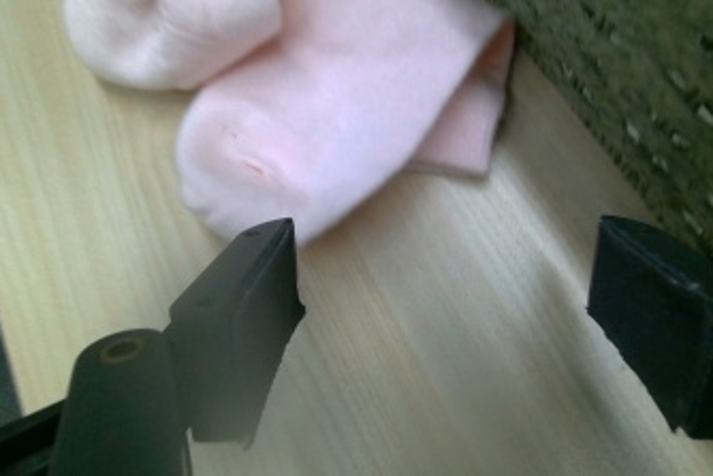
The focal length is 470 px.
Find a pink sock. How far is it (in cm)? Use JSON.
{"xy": [370, 90], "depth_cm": 13.3}
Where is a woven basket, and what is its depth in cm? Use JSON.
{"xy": [696, 56], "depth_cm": 8.4}
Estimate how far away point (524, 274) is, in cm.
12.8
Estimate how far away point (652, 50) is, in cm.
9.4
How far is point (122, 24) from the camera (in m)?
0.14
